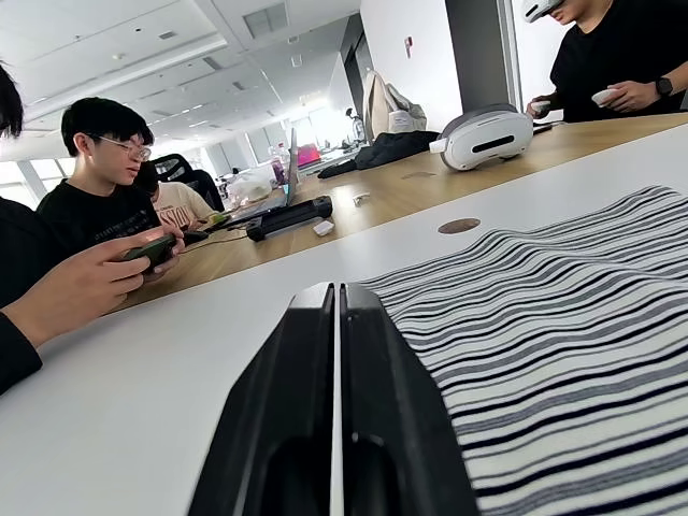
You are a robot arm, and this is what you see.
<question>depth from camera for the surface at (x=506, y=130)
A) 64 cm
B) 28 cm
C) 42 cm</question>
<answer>A) 64 cm</answer>
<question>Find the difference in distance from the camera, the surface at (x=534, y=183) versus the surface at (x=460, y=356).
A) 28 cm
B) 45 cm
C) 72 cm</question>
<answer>A) 28 cm</answer>
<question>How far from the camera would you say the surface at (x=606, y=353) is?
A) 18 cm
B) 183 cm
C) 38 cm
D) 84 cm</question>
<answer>A) 18 cm</answer>
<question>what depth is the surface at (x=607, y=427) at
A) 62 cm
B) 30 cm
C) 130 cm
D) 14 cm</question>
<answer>D) 14 cm</answer>
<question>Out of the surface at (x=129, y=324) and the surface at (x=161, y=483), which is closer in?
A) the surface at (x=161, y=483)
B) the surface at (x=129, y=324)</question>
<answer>A) the surface at (x=161, y=483)</answer>
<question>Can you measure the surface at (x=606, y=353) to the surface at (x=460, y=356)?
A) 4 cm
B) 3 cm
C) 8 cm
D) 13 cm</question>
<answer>C) 8 cm</answer>
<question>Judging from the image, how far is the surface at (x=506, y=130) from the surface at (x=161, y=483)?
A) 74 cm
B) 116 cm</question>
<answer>A) 74 cm</answer>
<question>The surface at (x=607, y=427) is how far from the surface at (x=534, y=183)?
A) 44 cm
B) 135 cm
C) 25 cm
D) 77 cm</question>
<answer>A) 44 cm</answer>
